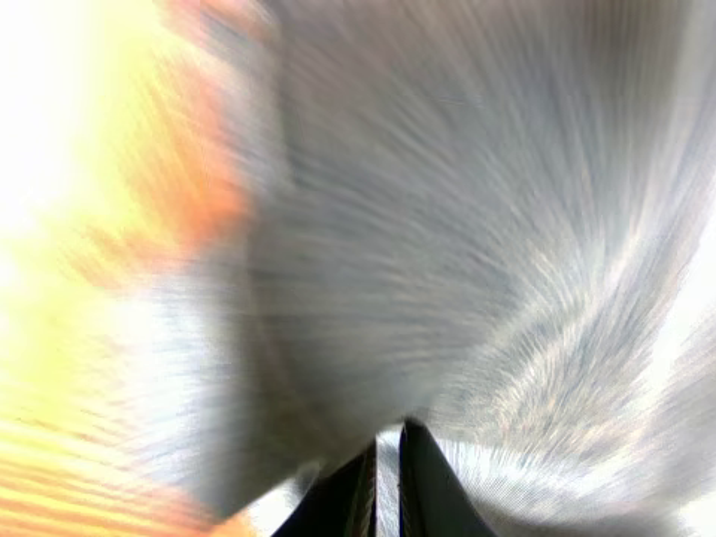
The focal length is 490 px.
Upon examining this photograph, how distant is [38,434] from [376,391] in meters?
0.089

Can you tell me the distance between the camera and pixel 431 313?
0.125 metres

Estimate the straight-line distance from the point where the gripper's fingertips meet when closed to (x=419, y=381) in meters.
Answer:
0.045

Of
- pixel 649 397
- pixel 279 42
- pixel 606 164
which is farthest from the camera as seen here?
pixel 649 397

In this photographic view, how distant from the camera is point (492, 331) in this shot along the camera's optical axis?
13.1 centimetres

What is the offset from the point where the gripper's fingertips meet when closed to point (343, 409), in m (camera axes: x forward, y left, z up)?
(0.046, 0.010, -0.007)

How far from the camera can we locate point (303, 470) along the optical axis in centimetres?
15.4

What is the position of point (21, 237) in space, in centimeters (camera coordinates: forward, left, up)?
(9.9, 6.6, 0.6)

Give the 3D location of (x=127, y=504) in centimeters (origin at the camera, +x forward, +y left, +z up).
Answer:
(15.3, 7.1, -7.3)

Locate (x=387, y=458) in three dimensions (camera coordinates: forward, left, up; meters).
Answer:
(0.154, -0.010, -0.061)

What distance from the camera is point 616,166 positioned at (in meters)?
0.108

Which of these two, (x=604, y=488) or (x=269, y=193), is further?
(x=604, y=488)

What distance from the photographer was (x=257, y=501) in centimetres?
16.1

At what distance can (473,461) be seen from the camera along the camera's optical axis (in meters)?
0.165

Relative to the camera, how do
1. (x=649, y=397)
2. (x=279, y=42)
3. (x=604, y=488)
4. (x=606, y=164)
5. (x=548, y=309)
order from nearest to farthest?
(x=279, y=42), (x=606, y=164), (x=548, y=309), (x=649, y=397), (x=604, y=488)

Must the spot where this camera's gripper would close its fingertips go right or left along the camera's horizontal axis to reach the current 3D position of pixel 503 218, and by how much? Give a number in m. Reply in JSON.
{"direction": "right", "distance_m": 0.028}

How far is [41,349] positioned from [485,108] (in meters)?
0.112

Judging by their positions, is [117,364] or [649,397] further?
[649,397]

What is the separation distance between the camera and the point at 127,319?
114mm

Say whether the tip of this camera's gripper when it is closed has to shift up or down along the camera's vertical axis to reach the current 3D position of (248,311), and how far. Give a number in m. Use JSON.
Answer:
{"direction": "up", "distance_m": 0.024}

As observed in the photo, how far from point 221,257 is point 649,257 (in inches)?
4.29

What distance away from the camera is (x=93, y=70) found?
84mm

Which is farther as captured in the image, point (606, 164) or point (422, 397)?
point (422, 397)

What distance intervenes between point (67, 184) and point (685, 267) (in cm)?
15.0

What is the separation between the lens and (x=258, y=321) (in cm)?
11.9

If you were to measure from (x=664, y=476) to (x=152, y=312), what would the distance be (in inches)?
7.32
